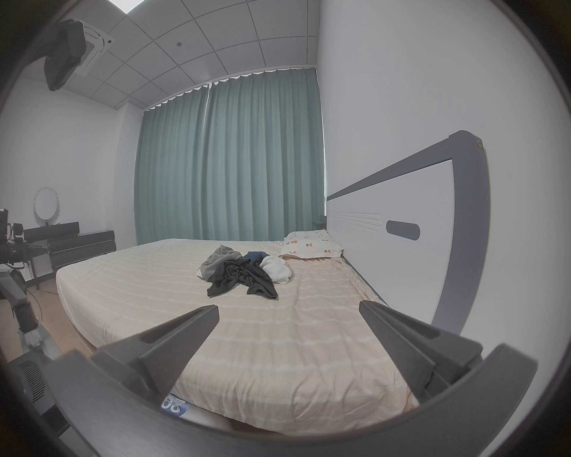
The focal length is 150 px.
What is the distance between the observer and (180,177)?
2007 millimetres

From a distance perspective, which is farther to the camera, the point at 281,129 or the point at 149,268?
the point at 281,129

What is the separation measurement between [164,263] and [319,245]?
3.515ft

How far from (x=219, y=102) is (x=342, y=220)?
8.050 feet

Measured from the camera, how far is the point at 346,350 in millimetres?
284

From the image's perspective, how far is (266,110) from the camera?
178.1cm

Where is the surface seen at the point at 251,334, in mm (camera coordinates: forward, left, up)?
(356, 89, -281)

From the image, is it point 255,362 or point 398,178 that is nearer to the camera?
point 255,362

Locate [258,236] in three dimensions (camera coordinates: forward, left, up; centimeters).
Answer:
(198.9, 34.2, -10.4)

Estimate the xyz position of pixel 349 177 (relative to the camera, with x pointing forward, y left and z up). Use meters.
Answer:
(0.829, -0.376, 0.297)

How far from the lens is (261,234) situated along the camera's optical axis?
198.3 centimetres

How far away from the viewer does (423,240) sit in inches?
10.49

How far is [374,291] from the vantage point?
1.637 feet

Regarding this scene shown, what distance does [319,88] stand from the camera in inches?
63.96

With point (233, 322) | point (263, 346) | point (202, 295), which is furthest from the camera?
point (202, 295)

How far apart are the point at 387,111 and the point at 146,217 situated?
3.307m

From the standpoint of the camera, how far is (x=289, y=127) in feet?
5.880

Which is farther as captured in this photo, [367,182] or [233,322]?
[367,182]

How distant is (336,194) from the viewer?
1.126 meters

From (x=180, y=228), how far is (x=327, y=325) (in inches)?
96.32

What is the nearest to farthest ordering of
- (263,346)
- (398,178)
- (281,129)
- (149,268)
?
(263,346) → (398,178) → (149,268) → (281,129)

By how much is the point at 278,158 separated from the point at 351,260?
157.7 centimetres

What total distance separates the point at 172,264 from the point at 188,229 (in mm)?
1431
